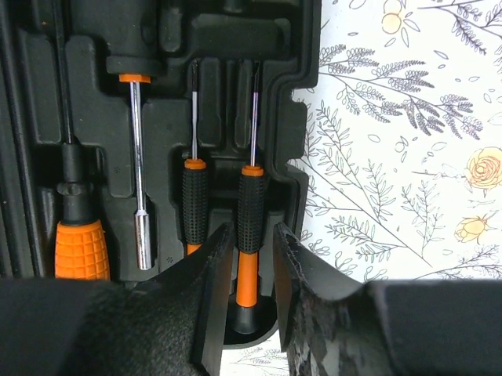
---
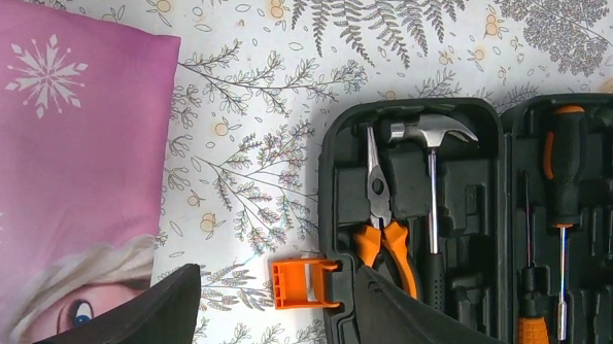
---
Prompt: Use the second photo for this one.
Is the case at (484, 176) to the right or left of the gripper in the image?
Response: right

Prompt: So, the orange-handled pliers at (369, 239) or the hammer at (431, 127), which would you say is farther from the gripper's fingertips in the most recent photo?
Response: hammer

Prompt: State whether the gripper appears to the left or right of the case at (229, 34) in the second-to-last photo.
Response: right

